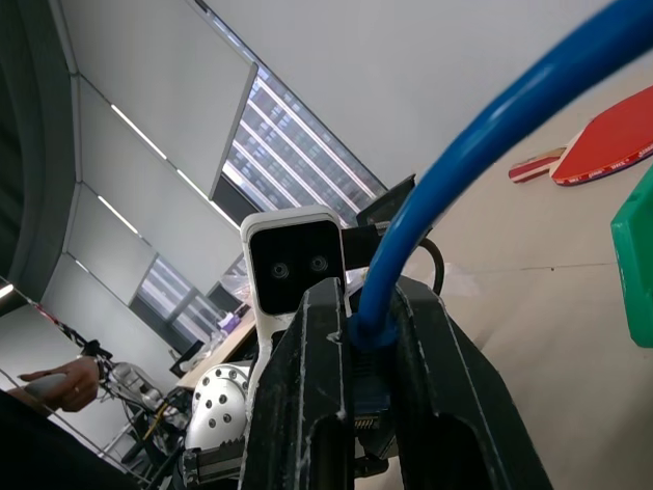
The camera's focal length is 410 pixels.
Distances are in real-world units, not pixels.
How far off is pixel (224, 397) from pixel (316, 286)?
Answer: 215 millimeters
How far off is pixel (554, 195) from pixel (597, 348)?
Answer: 270 millimeters
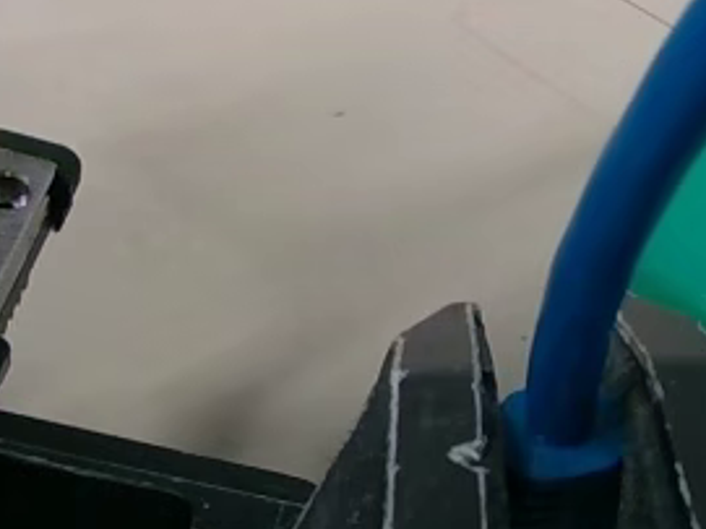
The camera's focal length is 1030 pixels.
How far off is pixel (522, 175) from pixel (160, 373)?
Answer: 90 millimeters
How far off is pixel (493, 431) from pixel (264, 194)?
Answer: 145 millimeters
